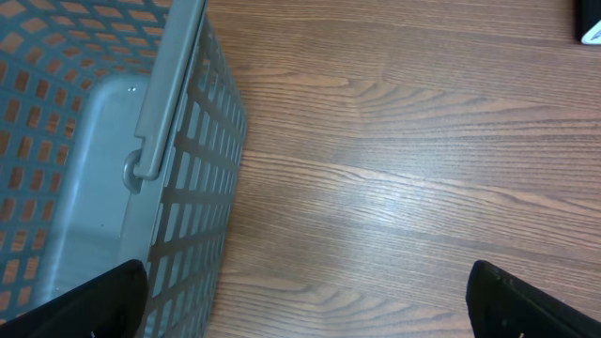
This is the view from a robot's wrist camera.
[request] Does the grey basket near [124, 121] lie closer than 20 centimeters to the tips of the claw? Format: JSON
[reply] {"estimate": false}
